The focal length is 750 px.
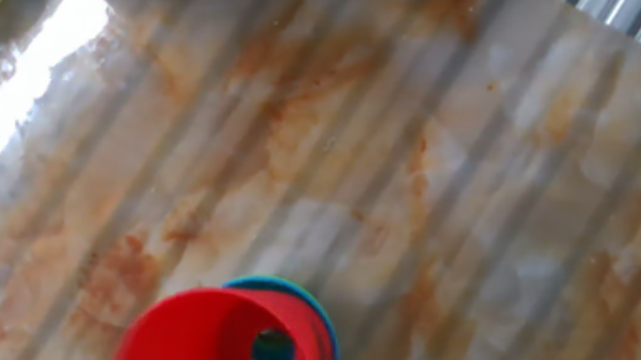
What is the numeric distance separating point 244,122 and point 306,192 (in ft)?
0.183

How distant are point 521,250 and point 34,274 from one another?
0.941ft

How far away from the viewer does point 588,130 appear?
442 millimetres

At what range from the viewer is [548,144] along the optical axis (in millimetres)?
443

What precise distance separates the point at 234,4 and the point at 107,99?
95 mm

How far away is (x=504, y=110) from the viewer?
0.444m

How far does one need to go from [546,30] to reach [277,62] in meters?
0.161

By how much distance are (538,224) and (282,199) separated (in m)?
0.151

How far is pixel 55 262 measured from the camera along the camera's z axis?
1.471ft

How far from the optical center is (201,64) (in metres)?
0.450

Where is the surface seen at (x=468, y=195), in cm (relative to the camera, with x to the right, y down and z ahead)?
(8.7, 0.9, 44.3)

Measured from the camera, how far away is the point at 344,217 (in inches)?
17.50

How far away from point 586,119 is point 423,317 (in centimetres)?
15.1

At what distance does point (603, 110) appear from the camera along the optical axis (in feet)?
1.452

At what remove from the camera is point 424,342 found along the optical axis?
440mm

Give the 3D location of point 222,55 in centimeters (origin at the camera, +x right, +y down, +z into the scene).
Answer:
(-5.8, -7.4, 45.0)

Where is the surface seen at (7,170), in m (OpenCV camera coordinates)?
(-0.186, -0.006, 0.452)

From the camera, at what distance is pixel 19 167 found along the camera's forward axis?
1.481ft
